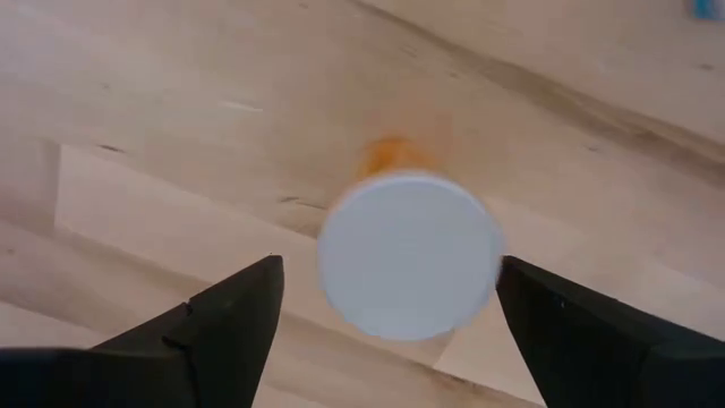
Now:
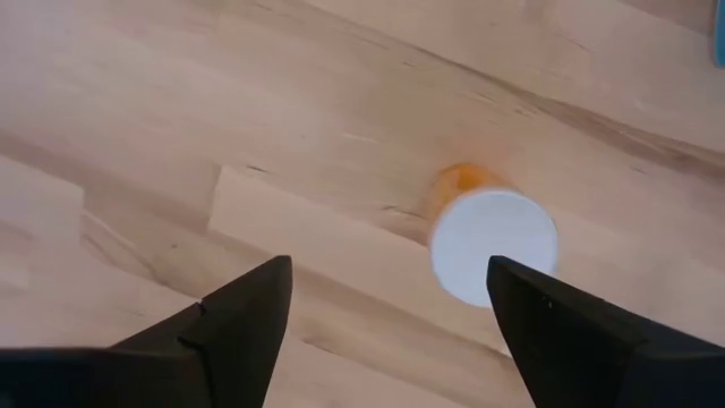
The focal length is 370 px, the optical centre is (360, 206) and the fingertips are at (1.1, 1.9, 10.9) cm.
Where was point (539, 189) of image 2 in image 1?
[478, 176]
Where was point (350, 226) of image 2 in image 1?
[240, 222]
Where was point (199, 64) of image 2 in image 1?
out of view
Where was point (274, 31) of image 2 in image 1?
out of view
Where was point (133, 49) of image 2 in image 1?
out of view
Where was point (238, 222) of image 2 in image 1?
[93, 219]
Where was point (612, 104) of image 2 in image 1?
[568, 67]
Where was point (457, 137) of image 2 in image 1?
[374, 107]
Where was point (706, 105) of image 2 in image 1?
[677, 71]
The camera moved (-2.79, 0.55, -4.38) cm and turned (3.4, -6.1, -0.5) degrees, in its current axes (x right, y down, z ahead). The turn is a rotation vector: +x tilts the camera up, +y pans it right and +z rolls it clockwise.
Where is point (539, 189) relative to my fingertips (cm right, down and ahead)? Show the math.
In image 1: (478, 176)
Lens distortion: small, but the point shifts too little to triangulate reliably
Depth ≈ 18.8 cm
Right of the camera = (x - centre x) × depth / focal length = (539 - 360) × 18.8 / 370 = 9.1 cm
Down from the camera = (y - centre y) × depth / focal length = (189 - 206) × 18.8 / 370 = -0.9 cm
Offset = (right, down, depth) - fingertips = (9.1, -0.9, 18.8) - (1.1, 1.9, 10.9) = (8.0, -2.8, 7.9) cm
Between the fingers? no
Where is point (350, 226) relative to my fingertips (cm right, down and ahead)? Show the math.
In image 1: (240, 222)
Lens distortion: small
With the camera's turn undone = (240, 222) rotated by (-3.4, 6.1, 0.5) degrees = (282, 242)
Shift in x = 282 - 350 = -68 px
Pixels from centre = 282 - 360 = -78 px
Depth = (focal length × move right - pixels from centre × move ahead) / shift = (370 × (-2.79) - (-78) × (-4.38)) / (-68) = (-1032.3 - 341.64) / (-68) = -1373.94 / (-68) = 20.2 cm
Right of the camera = (x - centre x) × depth / focal length = (350 - 360) × 20.2 / 370 = -0.5 cm
Down from the camera = (y - centre y) × depth / focal length = (226 - 206) × 20.2 / 370 = 1.1 cm
Offset = (right, down, depth) - fingertips = (-0.5, 1.1, 20.2) - (1.1, 1.9, 10.9) = (-1.6, -0.8, 9.3) cm
Between the fingers? no
